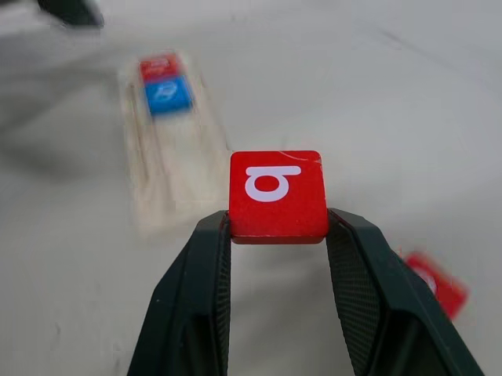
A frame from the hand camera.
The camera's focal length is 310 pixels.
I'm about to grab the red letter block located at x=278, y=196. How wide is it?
Approximately 3.0 cm.

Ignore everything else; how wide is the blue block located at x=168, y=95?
Approximately 3.2 cm.

